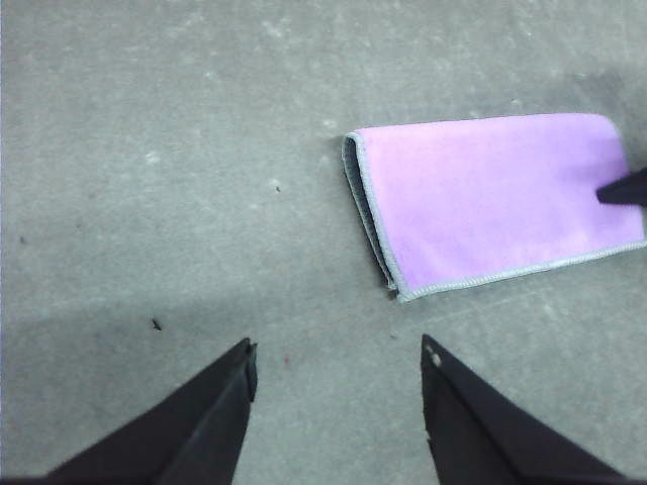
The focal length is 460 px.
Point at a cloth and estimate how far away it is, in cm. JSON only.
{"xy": [470, 202], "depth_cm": 33.5}
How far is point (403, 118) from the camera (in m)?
0.363
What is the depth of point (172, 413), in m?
0.086
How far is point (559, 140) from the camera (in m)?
0.383
